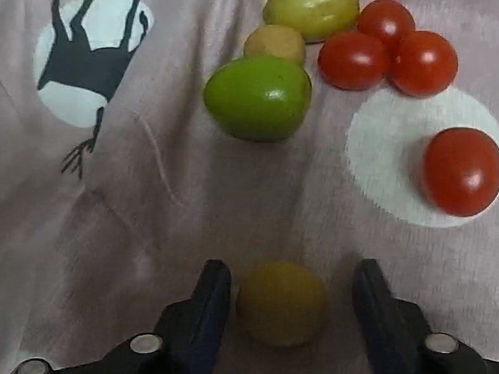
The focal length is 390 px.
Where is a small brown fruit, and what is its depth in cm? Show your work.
Position in the image: (276, 44)
Edges: (247, 38), (306, 48)
Apparent size = sqrt((306 - 247)**2 + (48 - 38)**2) = 60 px
Actual size ~ 2.6 cm
Distance from the camera = focal length * actual size / apparent size = 390 * 2.6 / 60 = 16.9 cm
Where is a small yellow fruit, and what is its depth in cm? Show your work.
Position in the image: (282, 302)
Edges: (235, 304), (327, 304)
Apparent size = 327 - 235 = 92 px
Actual size ~ 2.7 cm
Distance from the camera = focal length * actual size / apparent size = 390 * 2.7 / 92 = 11.4 cm
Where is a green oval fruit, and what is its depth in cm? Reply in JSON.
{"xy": [260, 99], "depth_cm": 14.2}
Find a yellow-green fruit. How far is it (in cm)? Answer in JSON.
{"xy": [312, 6], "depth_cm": 16.7}
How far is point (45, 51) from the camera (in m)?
0.16
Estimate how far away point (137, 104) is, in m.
0.13
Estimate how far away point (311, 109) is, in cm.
16.6
